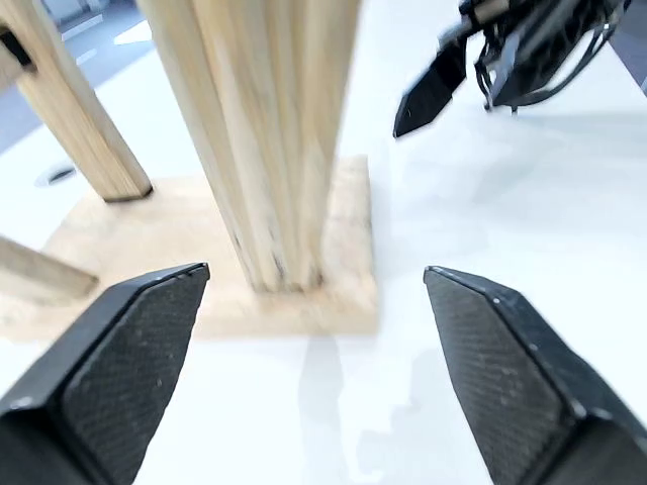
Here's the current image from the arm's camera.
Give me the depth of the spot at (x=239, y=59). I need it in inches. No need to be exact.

Looks like 3 inches.

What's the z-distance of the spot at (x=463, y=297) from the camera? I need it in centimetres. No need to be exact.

The camera is 8 centimetres from the spot at (x=463, y=297).

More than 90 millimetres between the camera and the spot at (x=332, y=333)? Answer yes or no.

Yes.

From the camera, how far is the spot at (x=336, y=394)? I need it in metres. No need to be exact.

Maybe 0.15 metres.

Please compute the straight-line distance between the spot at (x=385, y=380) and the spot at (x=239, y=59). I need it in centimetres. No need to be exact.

It's about 15 centimetres.

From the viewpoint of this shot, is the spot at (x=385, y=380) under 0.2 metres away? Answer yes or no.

Yes.

